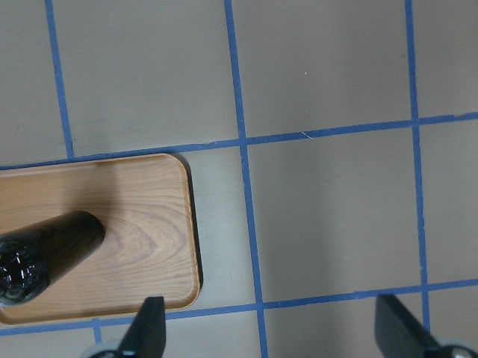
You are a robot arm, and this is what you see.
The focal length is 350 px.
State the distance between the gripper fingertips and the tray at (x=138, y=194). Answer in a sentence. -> I'd put it at 36.9 cm.
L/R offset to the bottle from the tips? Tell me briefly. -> 21.7 cm to the left, roughly.
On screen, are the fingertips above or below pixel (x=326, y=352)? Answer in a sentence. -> The fingertips appear above pixel (x=326, y=352) in the image.
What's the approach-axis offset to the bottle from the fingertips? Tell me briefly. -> Roughly 18.3 cm ahead of the tips.
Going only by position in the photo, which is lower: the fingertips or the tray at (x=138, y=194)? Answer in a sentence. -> In the photo, the fingertips appear lower than the tray at (x=138, y=194).
